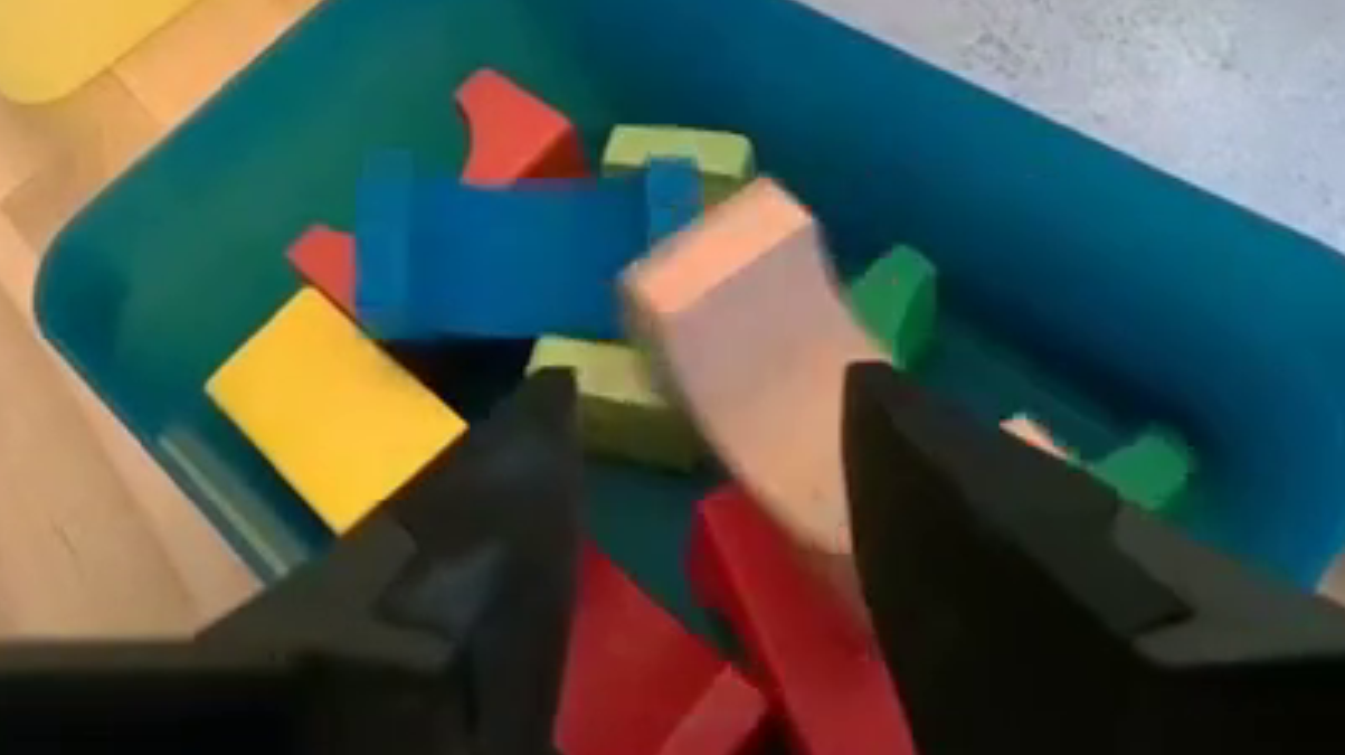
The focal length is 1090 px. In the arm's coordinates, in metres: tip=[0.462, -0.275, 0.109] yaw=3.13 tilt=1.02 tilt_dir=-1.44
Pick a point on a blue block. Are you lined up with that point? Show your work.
Blue block: at (488, 260)
Spot straight below the gripper: (770, 633)
Offset right in the image ≈ -0.046 m
Offset up in the image ≈ 0.070 m
Image right, in the arm's axes = (cos(yaw), sin(yaw)) = (cos(3.13), sin(3.13)) = (-1.000, 0.012)
Image up, in the arm's axes = (-sin(yaw), cos(yaw)) = (-0.012, -1.000)
Move = offset right · image right + offset up · image up = -0.046 · (-1.000, 0.012) + 0.070 · (-0.012, -1.000) = (0.045, -0.071) m
Goal = tip + move = (0.462, -0.275) + (0.045, -0.071) = (0.507, -0.346) m
Distance to move = √(0.045² + (-0.071)²) = 0.084 m
Lined up (within 0.02 m)? 0.084 ≥ 0.02, so no
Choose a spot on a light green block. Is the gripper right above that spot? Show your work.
Light green block: at (632, 424)
Spot straight below the gripper: (770, 633)
Offset right in the image ≈ -0.022 m
Offset up in the image ≈ 0.043 m
Image right, in the arm's axes = (cos(yaw), sin(yaw)) = (cos(3.13), sin(3.13)) = (-1.000, 0.012)
Image up, in the arm's axes = (-sin(yaw), cos(yaw)) = (-0.012, -1.000)
Move = offset right · image right + offset up · image up = -0.022 · (-1.000, 0.012) + 0.043 · (-0.012, -1.000) = (0.021, -0.043) m
Goal = tip + move = (0.462, -0.275) + (0.021, -0.043) = (0.483, -0.318) m
Distance to move = √(0.021² + (-0.043)²) = 0.048 m
Lined up (within 0.02 m)? 0.048 ≥ 0.02, so no
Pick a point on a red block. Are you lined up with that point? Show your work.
Red block: at (659, 729)
Spot straight below the gripper: (770, 633)
Offset right in the image ≈ -0.019 m
Offset up in the image ≈ -0.010 m
Image right, in the arm's axes = (cos(yaw), sin(yaw)) = (cos(3.13), sin(3.13)) = (-1.000, 0.012)
Image up, in the arm's axes = (-sin(yaw), cos(yaw)) = (-0.012, -1.000)
Move = offset right · image right + offset up · image up = -0.019 · (-1.000, 0.012) + (-0.010) · (-0.012, -1.000) = (0.019, 0.010) m
Goal = tip + move = (0.462, -0.275) + (0.019, 0.010) = (0.481, -0.265) m
Distance to move = √(0.019² + 0.010²) = 0.021 m
Lined up (within 0.02 m)? 0.021 ≥ 0.02, so no
